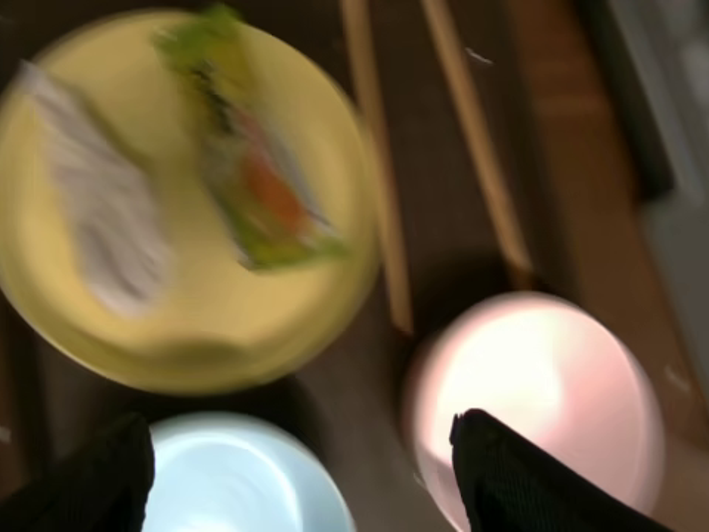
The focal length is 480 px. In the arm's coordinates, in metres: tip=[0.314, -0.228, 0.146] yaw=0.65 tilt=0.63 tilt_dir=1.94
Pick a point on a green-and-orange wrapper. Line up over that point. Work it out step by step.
Green-and-orange wrapper: pixel (251, 176)
Where the gripper would land: (238, 377)
Gap right in the image ~ 0.003 m
Gap up in the image ~ 0.100 m
Image right, in the arm's axes = (cos(yaw), sin(yaw)) = (cos(0.65), sin(0.65)) = (0.796, 0.605)
Image up, in the arm's axes = (-sin(yaw), cos(yaw)) = (-0.605, 0.796)
Move = gap right * image right + gap up * image up = 0.003 * (0.796, 0.605) + 0.100 * (-0.605, 0.796) = (-0.058, 0.081) m
Target = tip + move = (0.314, -0.228) + (-0.058, 0.081) = (0.256, -0.147) m
Length of the move = sqrt((-0.058)**2 + 0.081**2) = 0.100 m
Lined up before moving (within 0.02 m)? 0.100 >= 0.02, so no
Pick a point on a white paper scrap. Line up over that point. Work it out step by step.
White paper scrap: pixel (96, 207)
Where the gripper would land: (238, 377)
Gap right in the image ~ -0.067 m
Gap up in the image ~ 0.077 m
Image right, in the arm's axes = (cos(yaw), sin(yaw)) = (cos(0.65), sin(0.65)) = (0.796, 0.605)
Image up, in the arm's axes = (-sin(yaw), cos(yaw)) = (-0.605, 0.796)
Move = gap right * image right + gap up * image up = -0.067 * (0.796, 0.605) + 0.077 * (-0.605, 0.796) = (-0.100, 0.021) m
Target = tip + move = (0.314, -0.228) + (-0.100, 0.021) = (0.214, -0.207) m
Length of the move = sqrt((-0.100)**2 + 0.021**2) = 0.102 m
Lined up before moving (within 0.02 m)? 0.102 >= 0.02, so no
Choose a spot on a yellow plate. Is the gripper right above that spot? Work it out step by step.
Yellow plate: pixel (170, 207)
Where the gripper would land: (238, 377)
Gap right in the image ~ -0.036 m
Gap up in the image ~ 0.084 m
Image right, in the arm's axes = (cos(yaw), sin(yaw)) = (cos(0.65), sin(0.65)) = (0.796, 0.605)
Image up, in the arm's axes = (-sin(yaw), cos(yaw)) = (-0.605, 0.796)
Move = gap right * image right + gap up * image up = -0.036 * (0.796, 0.605) + 0.084 * (-0.605, 0.796) = (-0.079, 0.045) m
Target = tip + move = (0.314, -0.228) + (-0.079, 0.045) = (0.235, -0.183) m
Length of the move = sqrt((-0.079)**2 + 0.045**2) = 0.091 m
Lined up (within 0.02 m)? 0.091 >= 0.02, so no
